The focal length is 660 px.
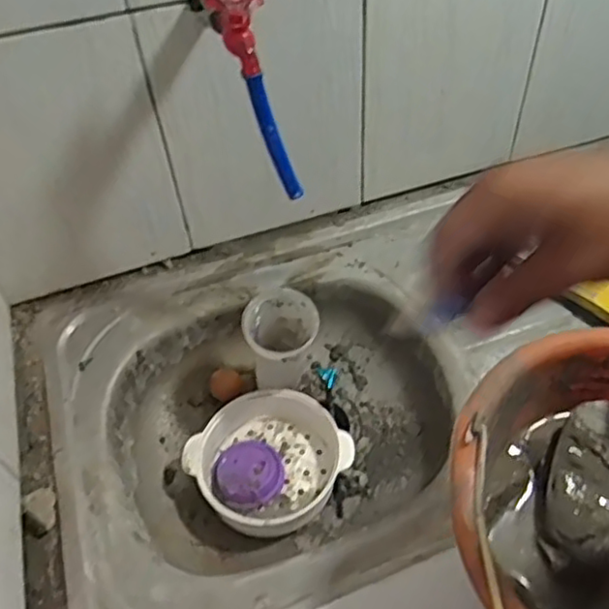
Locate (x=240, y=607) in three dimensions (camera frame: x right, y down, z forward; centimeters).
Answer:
(-5.9, 29.0, 68.0)

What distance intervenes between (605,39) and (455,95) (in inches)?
11.84

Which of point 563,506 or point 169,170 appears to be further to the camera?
point 169,170

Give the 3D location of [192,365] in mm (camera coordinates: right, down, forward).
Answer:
(-152, 80, 937)

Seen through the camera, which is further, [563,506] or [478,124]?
[478,124]

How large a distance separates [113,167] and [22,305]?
233 millimetres

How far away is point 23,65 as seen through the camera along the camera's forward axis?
657 mm

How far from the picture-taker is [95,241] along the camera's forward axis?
0.868m

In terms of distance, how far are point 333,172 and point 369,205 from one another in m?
0.092

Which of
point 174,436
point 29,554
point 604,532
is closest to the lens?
point 604,532

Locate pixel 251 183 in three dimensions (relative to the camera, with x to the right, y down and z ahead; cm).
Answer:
(-6.9, -16.2, 86.6)

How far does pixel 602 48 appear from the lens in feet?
3.204

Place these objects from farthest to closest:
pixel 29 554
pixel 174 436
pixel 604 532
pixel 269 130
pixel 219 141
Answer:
1. pixel 174 436
2. pixel 219 141
3. pixel 29 554
4. pixel 269 130
5. pixel 604 532

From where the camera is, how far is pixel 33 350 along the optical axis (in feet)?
2.827

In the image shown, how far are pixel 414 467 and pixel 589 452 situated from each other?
0.992 feet

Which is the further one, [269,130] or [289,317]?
[289,317]

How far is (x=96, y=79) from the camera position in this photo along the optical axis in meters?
0.689

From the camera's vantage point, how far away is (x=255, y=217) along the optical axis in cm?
91.6

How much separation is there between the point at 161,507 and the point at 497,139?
2.228 ft

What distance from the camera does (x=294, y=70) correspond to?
761mm

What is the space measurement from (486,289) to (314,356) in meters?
0.667

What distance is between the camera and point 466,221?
11.47 inches

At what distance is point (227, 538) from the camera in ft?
2.715
